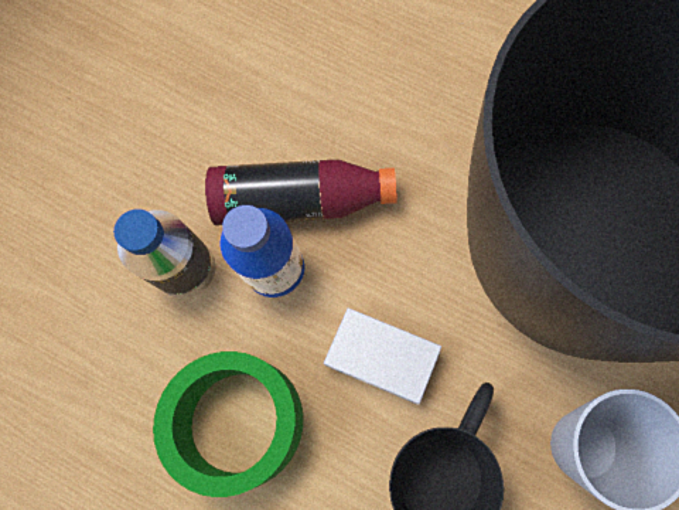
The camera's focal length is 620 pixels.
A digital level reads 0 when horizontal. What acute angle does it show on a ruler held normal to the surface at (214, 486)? 90°
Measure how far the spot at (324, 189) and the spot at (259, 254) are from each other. 93 millimeters
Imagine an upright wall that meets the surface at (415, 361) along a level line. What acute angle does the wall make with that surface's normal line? 0°
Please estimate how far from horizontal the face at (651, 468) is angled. 84°
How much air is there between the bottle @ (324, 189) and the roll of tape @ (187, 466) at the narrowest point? 109 millimeters
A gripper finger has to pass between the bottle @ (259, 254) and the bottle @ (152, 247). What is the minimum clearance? 25 millimeters
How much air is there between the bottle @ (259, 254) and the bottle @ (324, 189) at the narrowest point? 8 millimeters
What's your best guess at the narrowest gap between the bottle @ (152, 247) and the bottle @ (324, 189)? 16 millimeters
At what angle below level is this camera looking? 74°
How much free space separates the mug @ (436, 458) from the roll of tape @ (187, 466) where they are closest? 75 millimeters
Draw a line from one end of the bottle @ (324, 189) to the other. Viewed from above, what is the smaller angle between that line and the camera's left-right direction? 3°
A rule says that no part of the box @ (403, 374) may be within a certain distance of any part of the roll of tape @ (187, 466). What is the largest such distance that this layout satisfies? 30 millimeters
